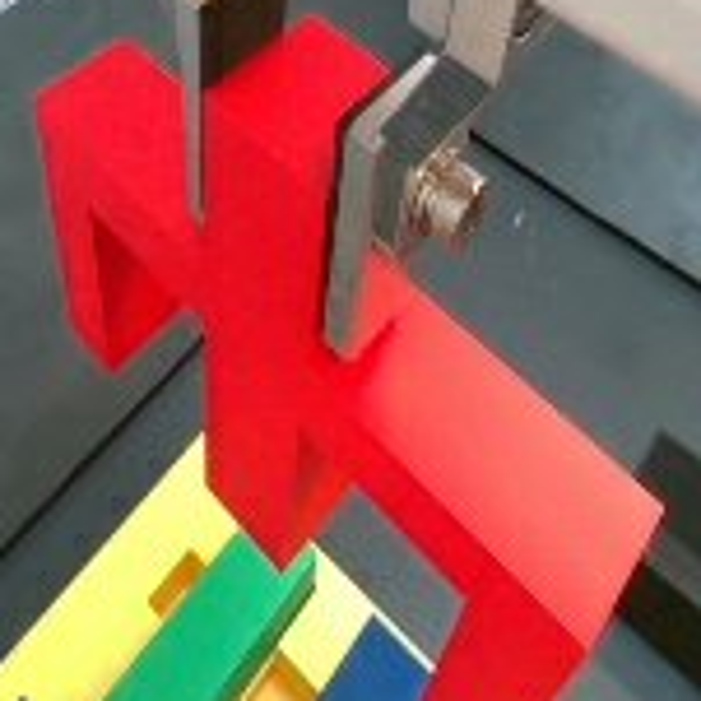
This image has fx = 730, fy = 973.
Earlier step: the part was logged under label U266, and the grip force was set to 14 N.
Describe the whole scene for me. Two metal gripper fingers hold a chunky red piece with three prongs by its middle prong. Below it is a yellow board with cut-out slots, along with a green bar and part of a blue piece. Everything is seen from above against a dark grey surface.
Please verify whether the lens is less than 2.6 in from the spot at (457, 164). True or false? false
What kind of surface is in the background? The background is a smooth, dark grey surface with dark lines running across it.
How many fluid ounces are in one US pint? 16 US fluid ounces
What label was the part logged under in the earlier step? U266
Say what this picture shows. It shows a gripper holding a red three-pronged piece above a yellow board with green and blue pieces.
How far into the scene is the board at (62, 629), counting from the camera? 14.0 in
